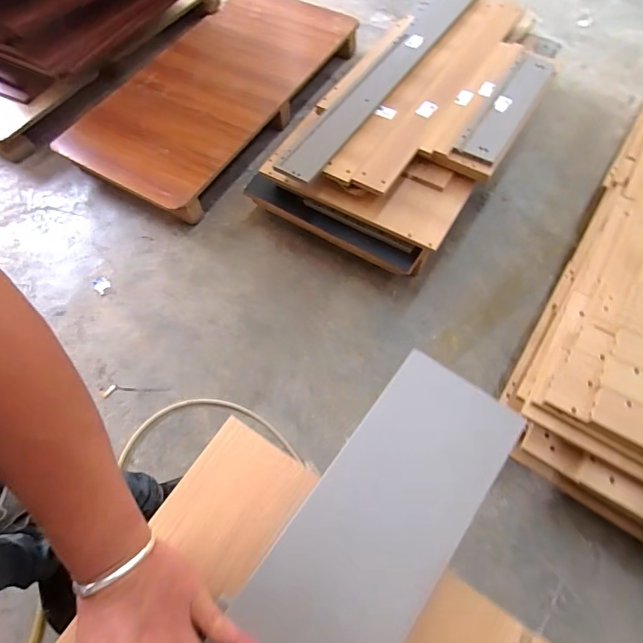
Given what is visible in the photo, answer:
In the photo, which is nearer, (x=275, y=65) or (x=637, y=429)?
(x=637, y=429)

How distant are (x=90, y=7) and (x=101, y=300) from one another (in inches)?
41.82

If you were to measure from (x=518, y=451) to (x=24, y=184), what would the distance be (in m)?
1.73

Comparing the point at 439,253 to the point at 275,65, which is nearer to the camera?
the point at 439,253

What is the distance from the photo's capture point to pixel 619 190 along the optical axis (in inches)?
43.26

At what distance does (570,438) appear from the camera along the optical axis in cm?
78.9

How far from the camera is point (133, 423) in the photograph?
42.46 inches

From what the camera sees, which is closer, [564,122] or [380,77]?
[380,77]

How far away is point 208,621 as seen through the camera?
31.0 cm

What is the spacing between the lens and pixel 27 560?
823 mm

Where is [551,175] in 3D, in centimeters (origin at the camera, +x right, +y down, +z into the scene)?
(81.0, -51.5, 145.1)

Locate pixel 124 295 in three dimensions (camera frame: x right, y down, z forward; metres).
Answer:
(-0.601, -0.080, 1.254)

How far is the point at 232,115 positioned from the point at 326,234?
1.940 feet

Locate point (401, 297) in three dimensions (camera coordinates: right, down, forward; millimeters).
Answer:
(239, -73, 1232)

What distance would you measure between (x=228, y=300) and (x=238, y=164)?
1.698ft

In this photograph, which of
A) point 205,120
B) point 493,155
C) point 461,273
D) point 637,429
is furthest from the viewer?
point 205,120

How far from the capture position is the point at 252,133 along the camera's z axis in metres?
1.43

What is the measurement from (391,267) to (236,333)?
48.6 centimetres

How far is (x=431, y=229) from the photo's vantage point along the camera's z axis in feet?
3.63

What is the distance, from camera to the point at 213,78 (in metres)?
1.46

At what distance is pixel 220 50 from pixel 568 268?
1421mm

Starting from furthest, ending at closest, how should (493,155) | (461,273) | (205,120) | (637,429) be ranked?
1. (205,120)
2. (461,273)
3. (493,155)
4. (637,429)

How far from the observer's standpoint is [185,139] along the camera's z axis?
1.36m
